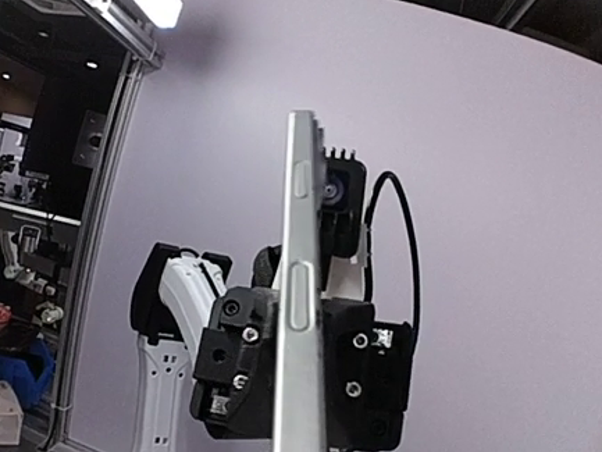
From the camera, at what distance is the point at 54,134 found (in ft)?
2.837

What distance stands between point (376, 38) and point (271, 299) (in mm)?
671

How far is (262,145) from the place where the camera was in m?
0.773

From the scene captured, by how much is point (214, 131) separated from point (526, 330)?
624mm

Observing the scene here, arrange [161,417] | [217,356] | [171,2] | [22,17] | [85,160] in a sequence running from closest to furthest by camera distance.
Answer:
[217,356]
[161,417]
[171,2]
[85,160]
[22,17]

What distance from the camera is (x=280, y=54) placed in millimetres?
777

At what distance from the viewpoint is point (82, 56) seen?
3.658 meters

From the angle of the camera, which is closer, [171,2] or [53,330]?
[171,2]

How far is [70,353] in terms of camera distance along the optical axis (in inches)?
30.26

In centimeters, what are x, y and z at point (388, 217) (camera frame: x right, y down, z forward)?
(14.2, -1.4, 77.0)

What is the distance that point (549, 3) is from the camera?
2255 millimetres

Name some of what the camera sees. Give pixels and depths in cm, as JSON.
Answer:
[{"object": "phone", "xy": [298, 365], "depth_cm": 7.6}]

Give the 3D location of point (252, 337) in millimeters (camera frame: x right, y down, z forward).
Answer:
(-23, 53, 224)

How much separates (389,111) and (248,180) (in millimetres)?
258

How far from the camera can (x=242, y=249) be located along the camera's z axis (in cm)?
77.0

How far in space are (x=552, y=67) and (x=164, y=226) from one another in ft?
2.429

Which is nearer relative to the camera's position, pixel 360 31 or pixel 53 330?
pixel 360 31

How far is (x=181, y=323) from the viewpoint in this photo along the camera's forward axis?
1.537ft
